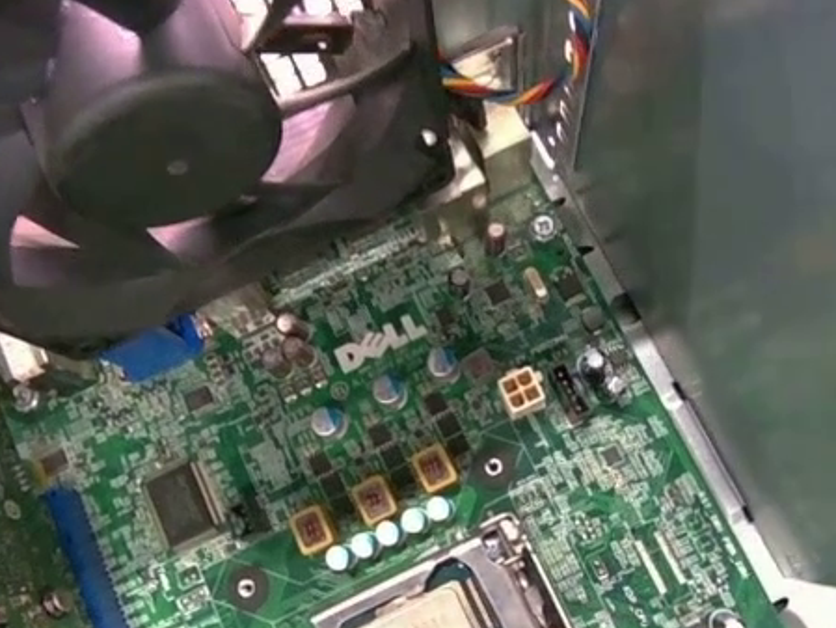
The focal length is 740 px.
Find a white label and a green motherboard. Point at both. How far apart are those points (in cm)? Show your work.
White label: at (375, 345), depth ~ 21.3 cm
Green motherboard: at (416, 476), depth ~ 20.4 cm
Difference in the image plane ~ 3.9 cm
Depth difference = 21.3 - 20.4 = 0.9 cm
Straight-line distance = sqrt(difference in the image plane**2 + depth difference**2) = sqrt(3.9**2 + 0.9**2) = 4.0 cm
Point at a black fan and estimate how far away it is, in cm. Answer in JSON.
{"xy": [88, 164], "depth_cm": 11.1}
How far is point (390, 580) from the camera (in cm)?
19.6
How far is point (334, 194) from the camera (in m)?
0.161
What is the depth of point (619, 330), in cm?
21.1
